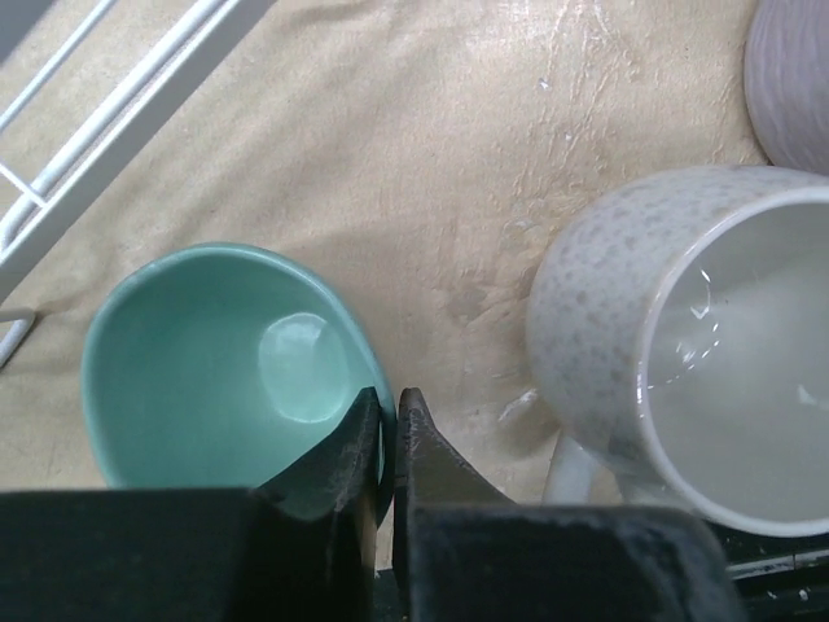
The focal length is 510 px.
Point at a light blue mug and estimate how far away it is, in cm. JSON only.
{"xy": [226, 359], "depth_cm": 17.2}
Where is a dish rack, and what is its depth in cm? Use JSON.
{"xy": [209, 31], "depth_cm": 12.1}
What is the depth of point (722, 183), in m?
0.114
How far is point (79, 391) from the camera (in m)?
0.193
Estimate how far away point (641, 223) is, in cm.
11.9
